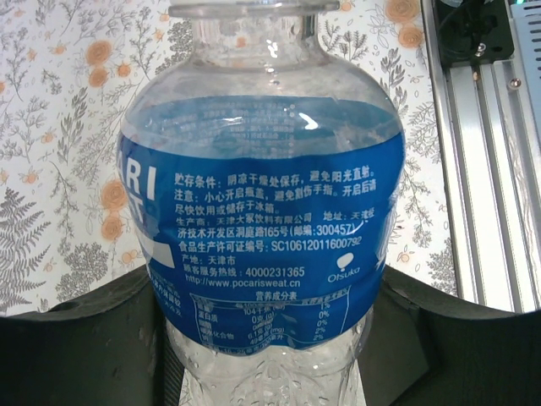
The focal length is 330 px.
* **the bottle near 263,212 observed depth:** 2 inches.
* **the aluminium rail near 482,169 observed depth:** 13 inches.
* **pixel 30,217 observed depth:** 16 inches.
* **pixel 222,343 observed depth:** 3 inches.
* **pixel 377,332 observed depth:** 4 inches.
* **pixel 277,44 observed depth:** 3 inches.
